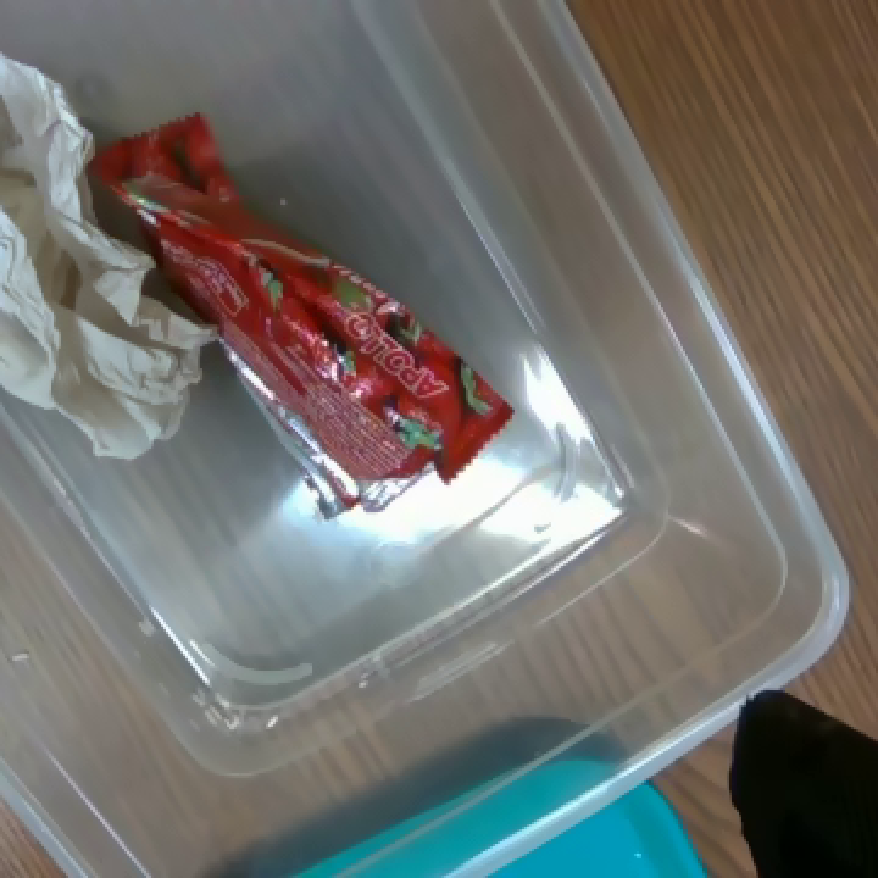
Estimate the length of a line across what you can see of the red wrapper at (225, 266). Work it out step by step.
Actual span ≈ 12.9 cm
Endpoints: (107, 148), (428, 469)
Apparent span = √((428 - 107)² + (469 - 148)²) = 454 px
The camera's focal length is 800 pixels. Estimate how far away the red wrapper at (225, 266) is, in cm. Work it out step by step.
Depth = focal length · actual span / apparent span = 800 · 12.9 / 454 = 22.7 cm
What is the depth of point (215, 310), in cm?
22.6
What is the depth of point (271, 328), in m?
0.22
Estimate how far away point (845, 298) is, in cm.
27.5
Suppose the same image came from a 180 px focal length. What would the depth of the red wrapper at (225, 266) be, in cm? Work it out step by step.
Depth = focal length · actual span / apparent span = 180 · 12.9 / 454 = 5.1 cm
